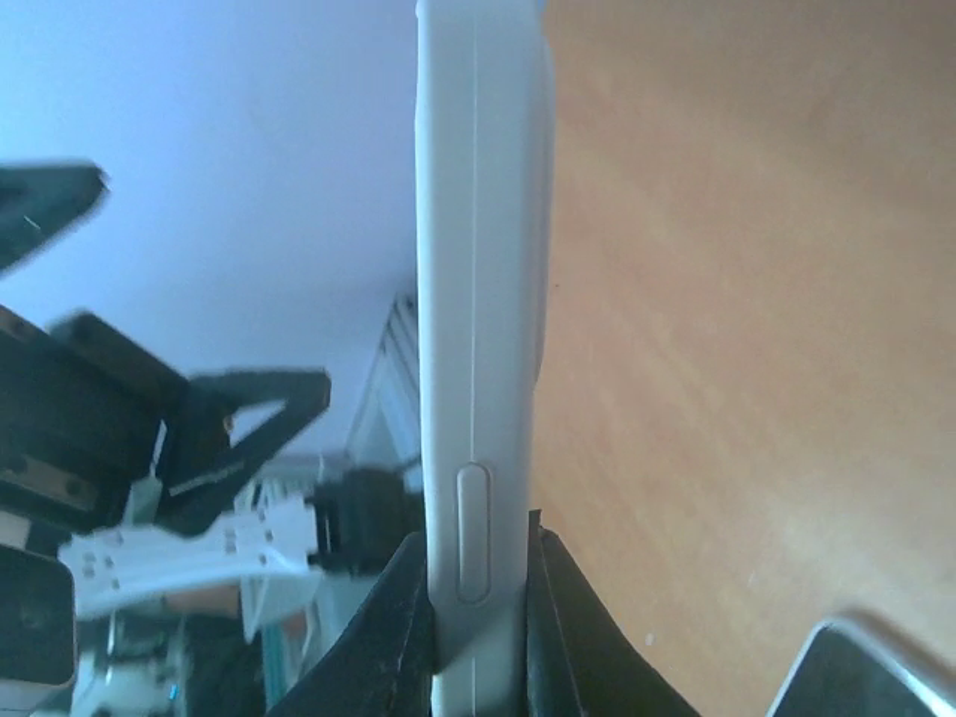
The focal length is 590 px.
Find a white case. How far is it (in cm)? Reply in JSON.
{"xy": [486, 88], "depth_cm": 5.5}
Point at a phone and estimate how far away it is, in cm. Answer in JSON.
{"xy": [855, 668], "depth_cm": 25.3}
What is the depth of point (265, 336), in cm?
72.2
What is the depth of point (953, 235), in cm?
24.0
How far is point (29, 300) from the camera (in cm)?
59.6
